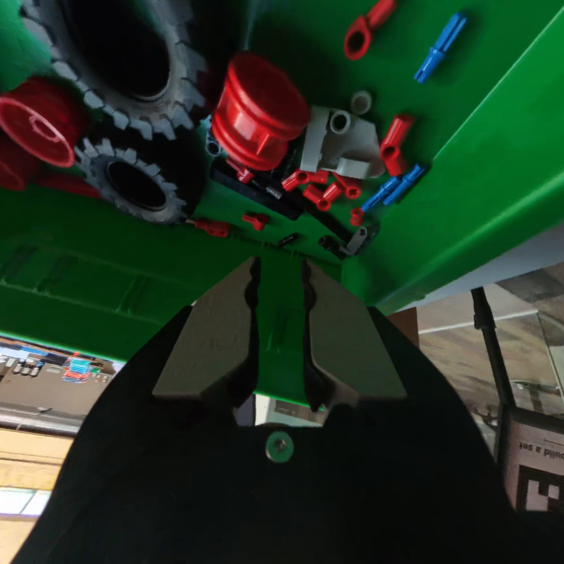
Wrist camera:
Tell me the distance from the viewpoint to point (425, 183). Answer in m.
0.106
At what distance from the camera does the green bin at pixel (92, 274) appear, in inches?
5.8
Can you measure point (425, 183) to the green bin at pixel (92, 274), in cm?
19.1
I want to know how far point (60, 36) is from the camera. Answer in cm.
7.0
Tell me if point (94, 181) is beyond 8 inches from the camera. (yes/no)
no
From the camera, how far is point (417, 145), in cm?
10.0
